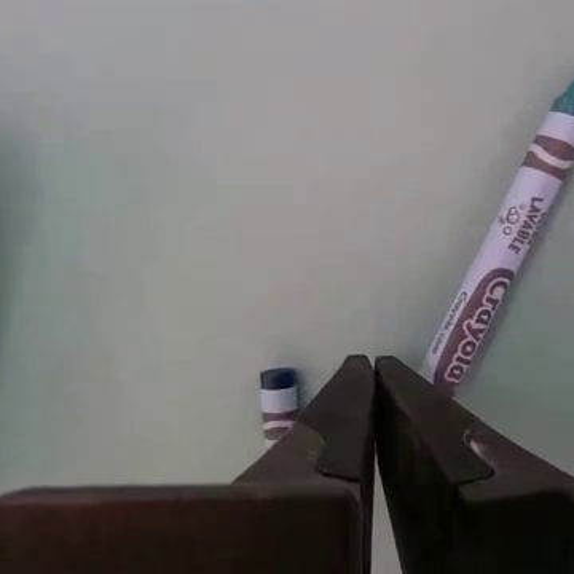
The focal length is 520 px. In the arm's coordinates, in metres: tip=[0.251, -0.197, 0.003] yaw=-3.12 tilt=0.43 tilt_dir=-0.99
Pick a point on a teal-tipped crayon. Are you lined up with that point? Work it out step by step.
Teal-tipped crayon: pixel (512, 219)
Spot straight below the gripper: (371, 382)
Gap right in the image ≈ 0.029 m
Gap up in the image ≈ 0.032 m
Image right, in the arm's axes = (cos(yaw), sin(yaw)) = (cos(-3.12), sin(-3.12)) = (-1.000, -0.022)
Image up, in the arm's axes = (-sin(yaw), cos(yaw)) = (0.022, -1.000)
Move = gap right × image right + gap up × image up = 0.029 × (-1.000, -0.022) + 0.032 × (0.022, -1.000) = (-0.028, -0.033) m
New position = tip + move = (0.251, -0.197) + (-0.028, -0.033) = (0.223, -0.230) m
Length of the move = √((-0.028)² + (-0.033)²) = 0.043 m
Lined up (within 0.02 m)? 0.043 ≥ 0.02, so no
